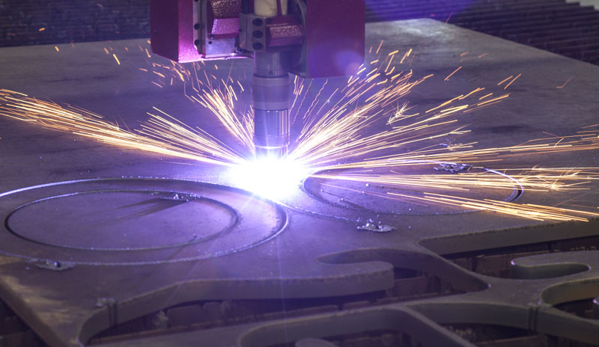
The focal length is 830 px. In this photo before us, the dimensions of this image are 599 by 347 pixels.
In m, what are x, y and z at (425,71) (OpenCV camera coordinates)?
(0.95, -0.77, 6.28)

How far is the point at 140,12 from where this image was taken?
26.9 ft

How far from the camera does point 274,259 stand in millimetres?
2781

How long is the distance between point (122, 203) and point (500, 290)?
1.55 meters

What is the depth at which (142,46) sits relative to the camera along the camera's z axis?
725 cm

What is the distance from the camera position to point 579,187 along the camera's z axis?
3609 millimetres

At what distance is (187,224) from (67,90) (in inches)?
107

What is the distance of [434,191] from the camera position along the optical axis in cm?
358

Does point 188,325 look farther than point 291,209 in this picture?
No

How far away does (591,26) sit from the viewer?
25.4 feet

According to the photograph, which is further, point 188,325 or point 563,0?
point 563,0

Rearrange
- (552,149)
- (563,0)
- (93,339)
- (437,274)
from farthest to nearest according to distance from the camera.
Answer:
(563,0), (552,149), (437,274), (93,339)

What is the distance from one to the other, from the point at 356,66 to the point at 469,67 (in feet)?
11.5

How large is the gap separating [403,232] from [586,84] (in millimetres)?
3217

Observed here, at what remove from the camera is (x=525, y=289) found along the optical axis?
262 centimetres

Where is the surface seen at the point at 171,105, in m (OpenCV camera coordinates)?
(-0.79, -0.42, 5.11)

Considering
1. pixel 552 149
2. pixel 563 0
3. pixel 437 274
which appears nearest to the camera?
pixel 437 274

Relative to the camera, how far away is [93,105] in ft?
16.6

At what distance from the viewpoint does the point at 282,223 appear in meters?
3.14

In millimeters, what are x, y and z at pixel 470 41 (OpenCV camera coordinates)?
(1551, -1198, 7555)

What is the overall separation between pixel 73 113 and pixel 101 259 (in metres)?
2.31

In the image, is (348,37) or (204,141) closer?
(348,37)

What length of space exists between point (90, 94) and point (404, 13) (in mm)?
4555
